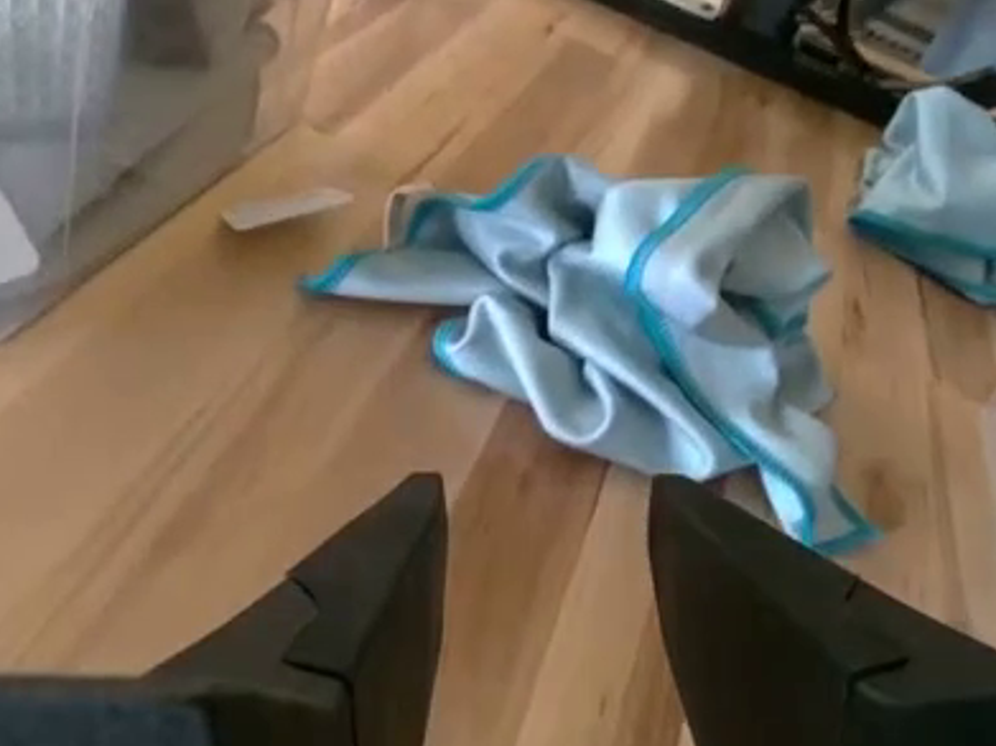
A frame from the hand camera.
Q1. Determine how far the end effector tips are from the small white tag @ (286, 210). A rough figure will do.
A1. Straight-line range from the fingertips to the small white tag @ (286, 210): 259 mm.

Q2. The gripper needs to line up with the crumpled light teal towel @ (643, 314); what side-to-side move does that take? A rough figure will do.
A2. The lateral move that lines the hand up with the crumpled light teal towel @ (643, 314) is 48 mm to the right.

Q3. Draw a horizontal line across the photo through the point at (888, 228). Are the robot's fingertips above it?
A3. No.

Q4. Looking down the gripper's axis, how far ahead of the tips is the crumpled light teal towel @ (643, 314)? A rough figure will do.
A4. The forward offset of the crumpled light teal towel @ (643, 314) from the gripper's fingertips along the approach axis is 195 mm.

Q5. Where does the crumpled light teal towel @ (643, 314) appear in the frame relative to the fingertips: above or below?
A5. The crumpled light teal towel @ (643, 314) appears above the fingertips in the frame.

